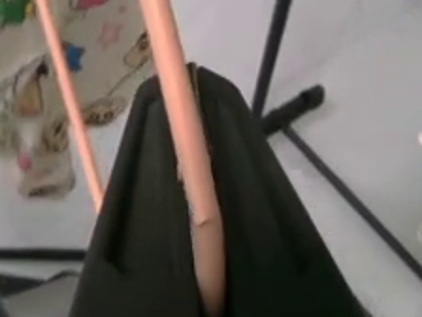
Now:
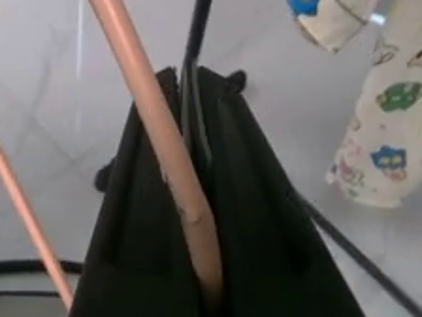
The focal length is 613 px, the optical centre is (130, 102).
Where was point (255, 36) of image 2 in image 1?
[335, 52]
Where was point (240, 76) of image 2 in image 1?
[317, 91]
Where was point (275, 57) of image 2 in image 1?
[354, 73]
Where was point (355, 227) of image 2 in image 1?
out of view
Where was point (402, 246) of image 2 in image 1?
out of view
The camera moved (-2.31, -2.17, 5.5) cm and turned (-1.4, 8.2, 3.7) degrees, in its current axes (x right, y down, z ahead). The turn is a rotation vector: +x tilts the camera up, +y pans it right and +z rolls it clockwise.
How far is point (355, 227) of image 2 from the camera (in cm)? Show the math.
In image 1: out of view, so can't triangulate
Estimated depth ≈ 116.0 cm
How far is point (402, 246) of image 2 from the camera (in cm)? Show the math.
In image 1: out of view, so can't triangulate
Estimated depth ≈ 114.5 cm
